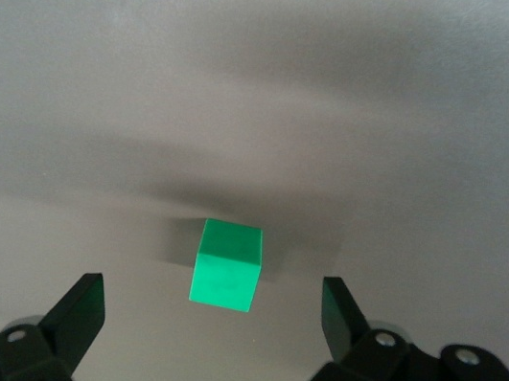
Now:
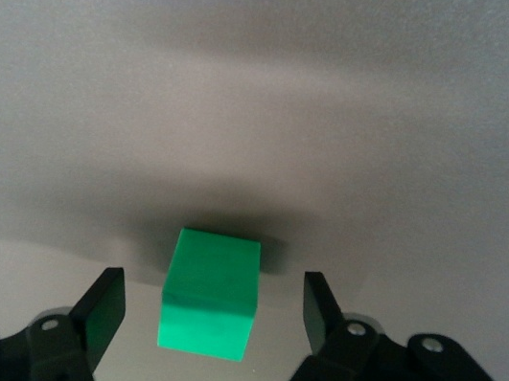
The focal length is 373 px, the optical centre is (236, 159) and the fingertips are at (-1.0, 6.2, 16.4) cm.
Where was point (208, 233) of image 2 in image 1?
[225, 222]
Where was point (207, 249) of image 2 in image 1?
[226, 231]
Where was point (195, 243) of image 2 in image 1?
[216, 228]
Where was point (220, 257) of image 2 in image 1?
[236, 236]
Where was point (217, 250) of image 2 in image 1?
[233, 232]
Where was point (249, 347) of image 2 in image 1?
[254, 302]
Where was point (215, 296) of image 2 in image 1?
[233, 258]
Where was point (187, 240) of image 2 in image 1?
[211, 226]
